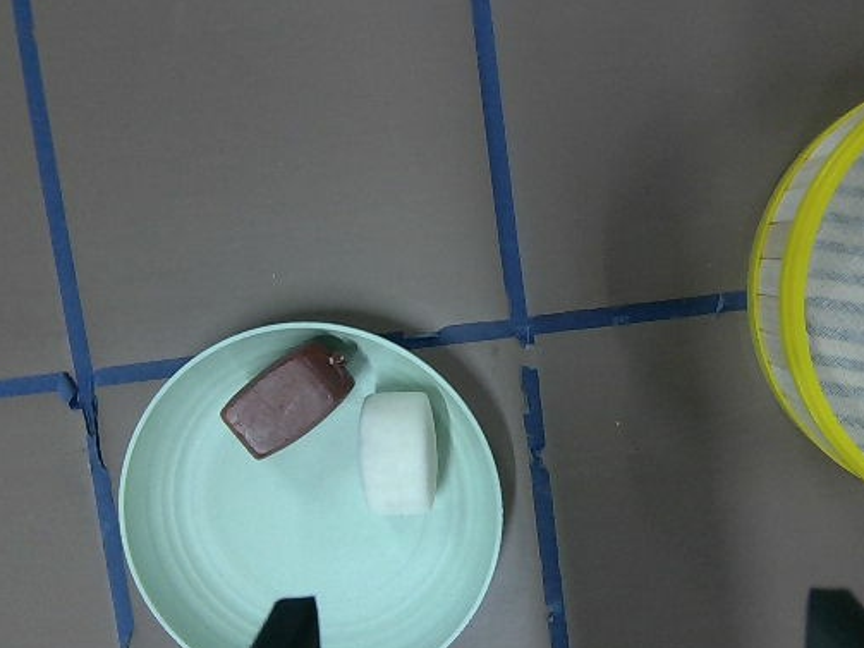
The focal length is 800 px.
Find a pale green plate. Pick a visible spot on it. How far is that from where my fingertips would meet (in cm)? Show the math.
Where the fingertips would meet: pixel (557, 615), depth ≈ 16.0 cm
Pale green plate: pixel (229, 533), depth ≈ 44.0 cm
Ahead = object depth - fingertip depth = 44.0 - 16.0 = 28.0 cm
Right of the fingertips ≈ -16.0 cm
Down from the fingertips ≈ 5.5 cm
Distance = √(ahead² + right² + down²) = √(28.0² + (-16.0)² + 5.5²) = 32.7 cm
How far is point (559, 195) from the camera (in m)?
0.42
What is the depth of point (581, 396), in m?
0.43
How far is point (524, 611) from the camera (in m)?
0.45
